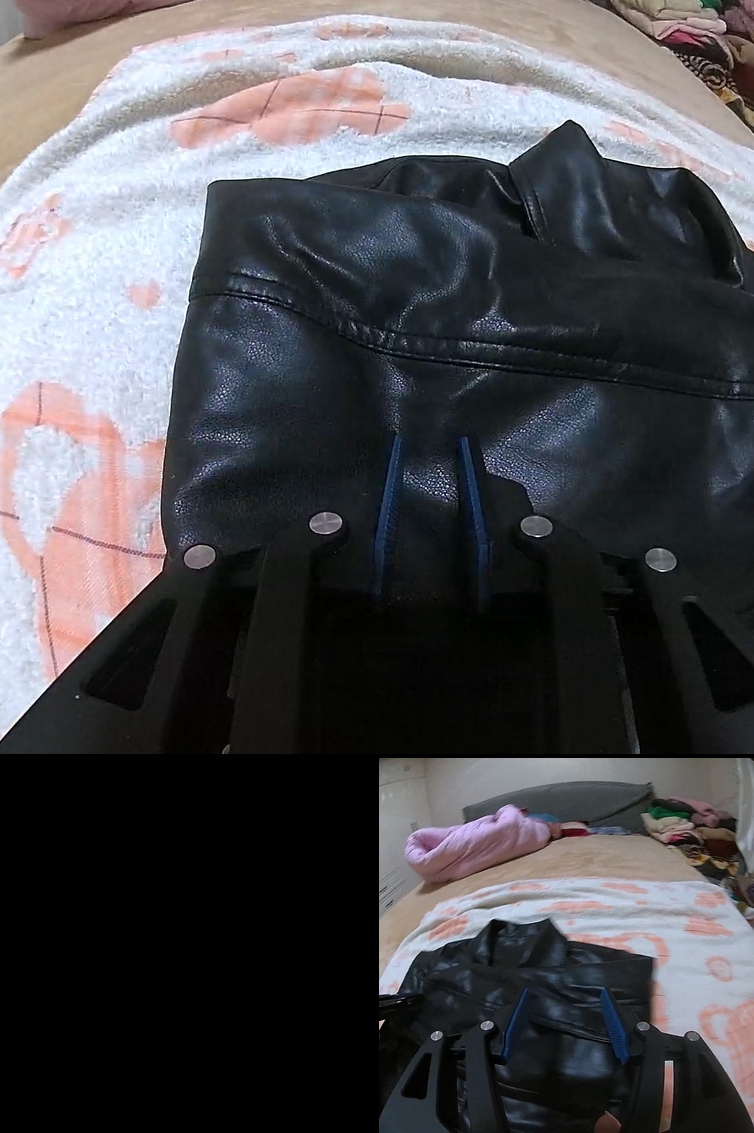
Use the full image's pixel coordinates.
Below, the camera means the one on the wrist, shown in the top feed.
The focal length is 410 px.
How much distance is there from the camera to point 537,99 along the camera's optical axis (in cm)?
26.1

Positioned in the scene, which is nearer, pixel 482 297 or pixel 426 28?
pixel 482 297

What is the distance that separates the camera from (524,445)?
11.7 cm

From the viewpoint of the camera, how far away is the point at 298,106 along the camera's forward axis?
0.207 metres

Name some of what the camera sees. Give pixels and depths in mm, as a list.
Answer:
- black leather jacket (560, 298): 130 mm

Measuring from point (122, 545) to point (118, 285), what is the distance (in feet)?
0.342

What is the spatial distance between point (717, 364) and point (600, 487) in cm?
8.2

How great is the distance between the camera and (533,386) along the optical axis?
4.90 inches

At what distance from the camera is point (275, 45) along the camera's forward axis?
0.830ft

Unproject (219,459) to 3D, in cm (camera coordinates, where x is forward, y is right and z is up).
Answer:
(10.1, -4.1, -2.1)

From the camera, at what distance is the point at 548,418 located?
0.121 metres

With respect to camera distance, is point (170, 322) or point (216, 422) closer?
point (216, 422)

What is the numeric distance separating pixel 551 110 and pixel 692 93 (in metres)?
0.639

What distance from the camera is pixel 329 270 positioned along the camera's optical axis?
12.6 cm

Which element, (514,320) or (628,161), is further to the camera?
(628,161)

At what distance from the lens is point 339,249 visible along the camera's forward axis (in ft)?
0.422

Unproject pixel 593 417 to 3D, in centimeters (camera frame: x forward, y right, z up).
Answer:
(12.2, 7.1, -1.4)

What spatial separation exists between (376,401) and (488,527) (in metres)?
0.052
